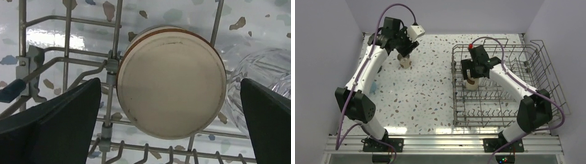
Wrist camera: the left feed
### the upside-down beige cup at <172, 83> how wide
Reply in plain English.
The real width of the upside-down beige cup at <172, 83> is roughly 6.4 cm.

